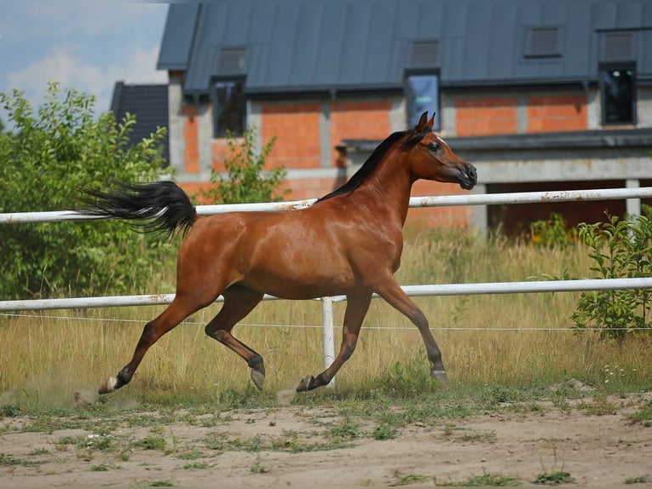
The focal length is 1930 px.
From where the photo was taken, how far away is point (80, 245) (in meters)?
20.4

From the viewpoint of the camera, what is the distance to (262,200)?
3309cm

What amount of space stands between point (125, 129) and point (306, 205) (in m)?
8.89

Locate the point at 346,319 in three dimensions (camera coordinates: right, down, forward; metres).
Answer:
(0.15, 0.55, 14.05)

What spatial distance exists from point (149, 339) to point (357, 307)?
153 centimetres

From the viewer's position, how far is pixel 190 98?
179 feet

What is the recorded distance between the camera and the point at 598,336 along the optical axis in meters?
15.5

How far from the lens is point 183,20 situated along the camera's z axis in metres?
56.5

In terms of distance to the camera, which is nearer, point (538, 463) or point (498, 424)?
point (538, 463)

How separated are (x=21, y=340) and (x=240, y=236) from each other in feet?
9.92

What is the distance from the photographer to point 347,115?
5359 centimetres

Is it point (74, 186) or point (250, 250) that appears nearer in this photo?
point (250, 250)

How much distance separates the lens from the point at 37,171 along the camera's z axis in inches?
847

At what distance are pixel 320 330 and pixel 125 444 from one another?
16.7ft

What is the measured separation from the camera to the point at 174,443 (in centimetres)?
1116

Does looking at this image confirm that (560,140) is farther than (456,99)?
No

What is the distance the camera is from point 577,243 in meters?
22.2

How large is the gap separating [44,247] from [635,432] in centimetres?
1060

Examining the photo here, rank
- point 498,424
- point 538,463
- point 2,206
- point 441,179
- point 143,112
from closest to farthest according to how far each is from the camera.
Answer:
point 538,463 < point 498,424 < point 441,179 < point 2,206 < point 143,112

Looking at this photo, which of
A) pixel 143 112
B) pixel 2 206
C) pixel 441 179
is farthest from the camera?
pixel 143 112

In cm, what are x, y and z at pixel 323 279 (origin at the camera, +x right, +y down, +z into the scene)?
(-2, 25, 1346)

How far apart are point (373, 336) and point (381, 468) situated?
6628 mm

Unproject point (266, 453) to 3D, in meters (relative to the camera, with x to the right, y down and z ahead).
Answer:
(-0.33, 1.15, 10.64)
